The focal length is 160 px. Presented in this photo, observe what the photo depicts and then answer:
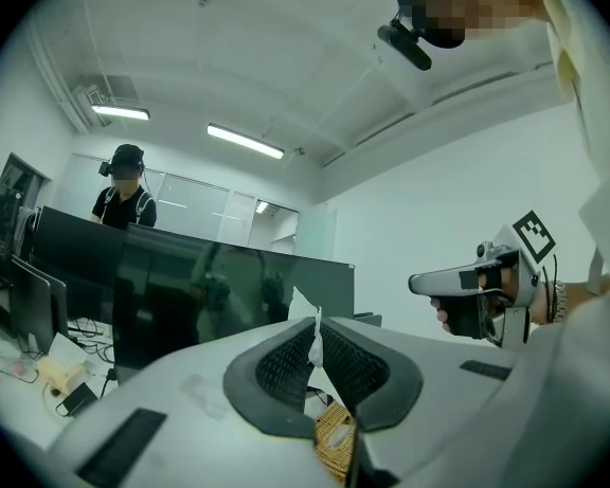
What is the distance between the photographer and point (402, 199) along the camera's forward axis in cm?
155.0

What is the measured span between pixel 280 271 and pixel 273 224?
2.847 metres

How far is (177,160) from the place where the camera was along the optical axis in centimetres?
214.5

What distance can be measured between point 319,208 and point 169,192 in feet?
8.507

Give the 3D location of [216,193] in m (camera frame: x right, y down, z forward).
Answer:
(-1.533, -0.869, 2.497)

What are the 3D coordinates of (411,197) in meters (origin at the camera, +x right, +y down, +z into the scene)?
(1.137, -0.497, 1.465)

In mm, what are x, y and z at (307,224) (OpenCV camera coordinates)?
(48, -355, 2934)

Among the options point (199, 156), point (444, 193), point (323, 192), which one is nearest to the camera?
point (444, 193)

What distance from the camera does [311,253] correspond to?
269.6cm

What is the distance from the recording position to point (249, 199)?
2.772 m

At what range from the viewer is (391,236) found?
1598 millimetres

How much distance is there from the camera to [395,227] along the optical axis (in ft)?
5.161

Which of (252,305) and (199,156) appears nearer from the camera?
(252,305)

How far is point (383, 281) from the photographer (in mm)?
1552

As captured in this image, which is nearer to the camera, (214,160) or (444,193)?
(444,193)

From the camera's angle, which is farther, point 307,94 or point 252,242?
point 252,242

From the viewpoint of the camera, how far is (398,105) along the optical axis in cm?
165.1

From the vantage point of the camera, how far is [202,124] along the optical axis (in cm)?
226.2

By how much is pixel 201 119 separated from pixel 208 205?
174.1cm

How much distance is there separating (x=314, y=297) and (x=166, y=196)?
2973mm

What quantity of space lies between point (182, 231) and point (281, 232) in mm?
1773

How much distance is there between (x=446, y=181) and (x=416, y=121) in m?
1.149

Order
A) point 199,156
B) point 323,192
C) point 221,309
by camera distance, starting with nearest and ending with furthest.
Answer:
point 221,309 < point 199,156 < point 323,192
